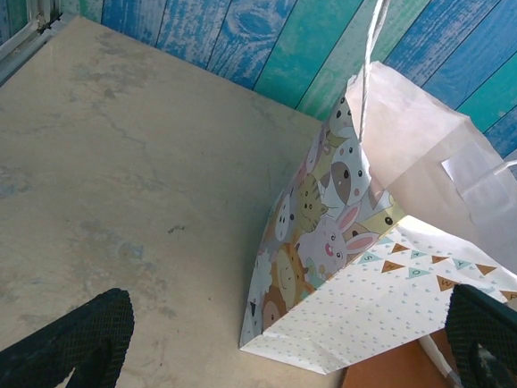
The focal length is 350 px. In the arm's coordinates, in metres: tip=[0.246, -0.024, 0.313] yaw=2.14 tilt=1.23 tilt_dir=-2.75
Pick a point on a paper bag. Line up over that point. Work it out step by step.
Paper bag: pixel (393, 238)
Going straight down, the gripper lands: below the picture
Error right in the picture ≈ 0.101 m
Error up in the picture ≈ 0.082 m
Picture right, in the arm's axes = (cos(yaw), sin(yaw)) = (cos(2.14), sin(2.14)) = (-0.539, 0.842)
Picture up, in the arm's axes = (-sin(yaw), cos(yaw)) = (-0.842, -0.539)
Move = error right × picture right + error up × picture up = 0.101 × (-0.539, 0.842) + 0.082 × (-0.842, -0.539) = (-0.123, 0.041) m
New position = tip + move = (0.246, -0.024) + (-0.123, 0.041) = (0.123, 0.017) m
Distance to move = √((-0.123)² + 0.041²) = 0.130 m
Lined up before moving (within 0.02 m)? 0.130 ≥ 0.02, so no
